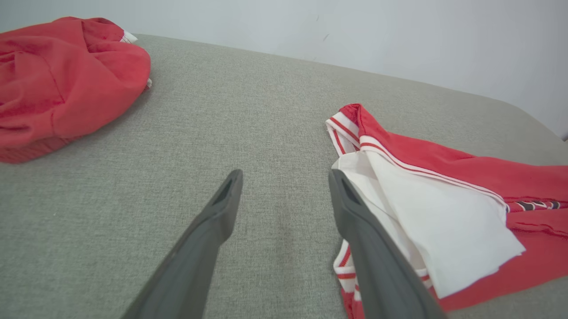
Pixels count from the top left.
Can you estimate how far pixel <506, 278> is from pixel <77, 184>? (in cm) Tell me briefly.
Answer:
Roughly 33.2 cm in a straight line.
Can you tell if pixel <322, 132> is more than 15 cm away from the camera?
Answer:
Yes.
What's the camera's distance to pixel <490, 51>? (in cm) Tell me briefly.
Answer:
It's 58.8 cm away.
